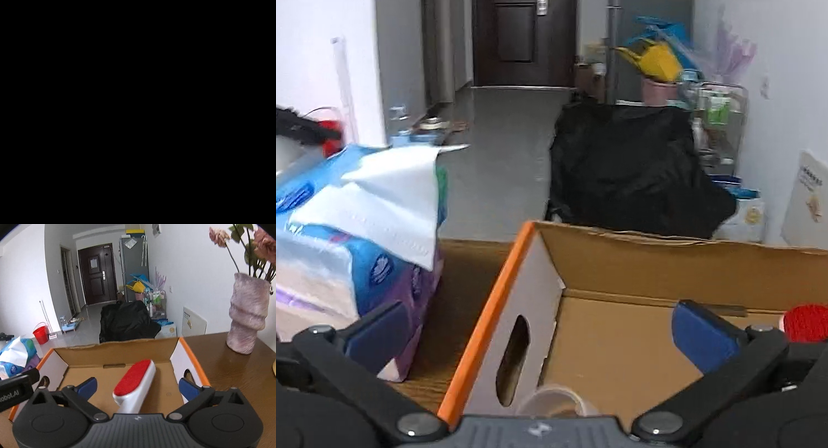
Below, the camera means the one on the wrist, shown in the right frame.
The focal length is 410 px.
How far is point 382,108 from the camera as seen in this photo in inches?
94.49

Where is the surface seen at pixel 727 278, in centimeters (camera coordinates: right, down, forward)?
(14.3, 4.6, 31.5)

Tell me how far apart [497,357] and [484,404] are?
0.032 meters

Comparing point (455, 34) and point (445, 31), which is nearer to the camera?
point (445, 31)

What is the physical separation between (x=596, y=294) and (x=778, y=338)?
256mm

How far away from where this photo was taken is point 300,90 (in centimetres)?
226.9

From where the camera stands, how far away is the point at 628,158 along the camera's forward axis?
1343mm

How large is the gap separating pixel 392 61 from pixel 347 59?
347 millimetres

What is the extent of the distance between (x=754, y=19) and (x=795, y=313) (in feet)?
5.693

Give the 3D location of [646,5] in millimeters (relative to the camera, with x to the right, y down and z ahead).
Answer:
(633, -1441, 2422)

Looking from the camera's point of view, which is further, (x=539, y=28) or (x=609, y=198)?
(x=539, y=28)

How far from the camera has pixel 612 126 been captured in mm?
1340

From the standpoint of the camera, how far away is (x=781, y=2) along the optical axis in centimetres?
126.5

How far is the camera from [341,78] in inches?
88.06

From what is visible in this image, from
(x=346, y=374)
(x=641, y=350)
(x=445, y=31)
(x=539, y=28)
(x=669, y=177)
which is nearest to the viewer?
(x=346, y=374)

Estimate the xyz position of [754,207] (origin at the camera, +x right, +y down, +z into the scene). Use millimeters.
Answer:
(795, -54, 1490)

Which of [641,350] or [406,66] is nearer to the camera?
[641,350]

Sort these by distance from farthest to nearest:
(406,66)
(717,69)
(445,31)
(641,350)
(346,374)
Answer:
(445,31) → (406,66) → (717,69) → (641,350) → (346,374)

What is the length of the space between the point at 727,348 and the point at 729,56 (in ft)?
7.062

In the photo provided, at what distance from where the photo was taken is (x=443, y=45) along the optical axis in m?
3.404

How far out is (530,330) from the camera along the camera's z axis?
0.272 metres

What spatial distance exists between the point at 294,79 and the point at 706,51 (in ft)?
8.637

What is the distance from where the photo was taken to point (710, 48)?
84.42 inches
